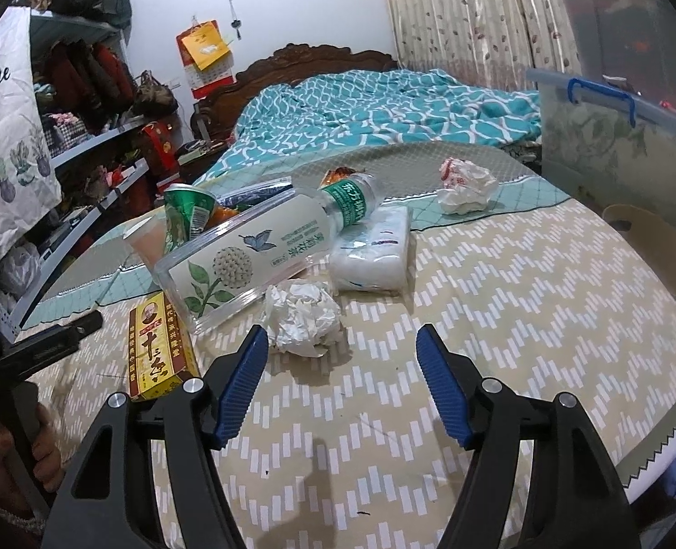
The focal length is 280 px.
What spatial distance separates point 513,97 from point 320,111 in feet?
3.523

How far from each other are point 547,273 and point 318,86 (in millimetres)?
2130

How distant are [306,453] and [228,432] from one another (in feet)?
0.323

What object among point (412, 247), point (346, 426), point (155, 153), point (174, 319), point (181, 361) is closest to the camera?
point (346, 426)

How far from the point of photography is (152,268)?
0.954ft

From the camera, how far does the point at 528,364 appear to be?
14.9 centimetres

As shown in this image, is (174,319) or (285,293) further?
(174,319)

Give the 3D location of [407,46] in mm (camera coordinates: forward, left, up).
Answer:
(1741, -584, 1934)

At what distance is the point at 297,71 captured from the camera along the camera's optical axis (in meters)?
1.858

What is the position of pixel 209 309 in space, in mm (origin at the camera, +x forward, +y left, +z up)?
(172, 85, -23)

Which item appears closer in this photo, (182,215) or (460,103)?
(182,215)

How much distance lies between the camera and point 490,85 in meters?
1.181

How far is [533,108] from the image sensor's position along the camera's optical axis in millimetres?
579

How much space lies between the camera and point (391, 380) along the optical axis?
16.9 cm

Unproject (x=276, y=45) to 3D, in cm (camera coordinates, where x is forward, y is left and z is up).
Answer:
(171.3, 52.5, 189.9)

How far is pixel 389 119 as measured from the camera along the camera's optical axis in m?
0.768

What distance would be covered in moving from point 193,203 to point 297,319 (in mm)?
145

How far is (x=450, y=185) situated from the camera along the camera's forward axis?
0.296 m

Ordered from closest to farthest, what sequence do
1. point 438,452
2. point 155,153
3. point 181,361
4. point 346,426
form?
point 438,452 → point 346,426 → point 181,361 → point 155,153

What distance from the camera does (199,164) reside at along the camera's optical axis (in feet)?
5.811

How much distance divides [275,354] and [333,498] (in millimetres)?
114

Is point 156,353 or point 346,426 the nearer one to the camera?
point 346,426

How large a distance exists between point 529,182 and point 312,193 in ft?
1.106
